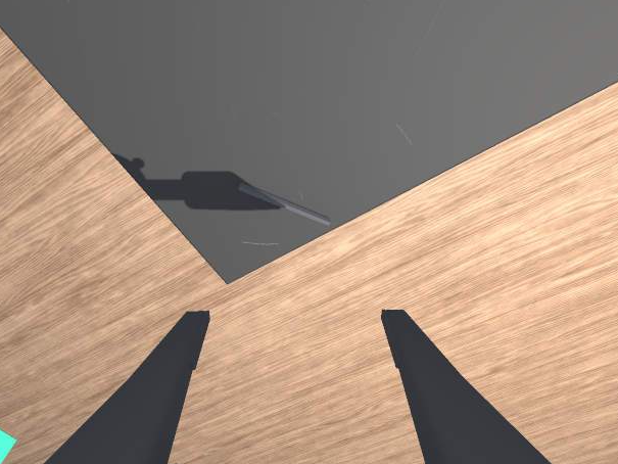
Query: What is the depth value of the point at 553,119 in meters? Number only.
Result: 1.10
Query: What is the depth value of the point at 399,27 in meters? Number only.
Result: 0.15
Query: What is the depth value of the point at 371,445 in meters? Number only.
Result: 1.91
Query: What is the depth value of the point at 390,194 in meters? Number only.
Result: 0.19
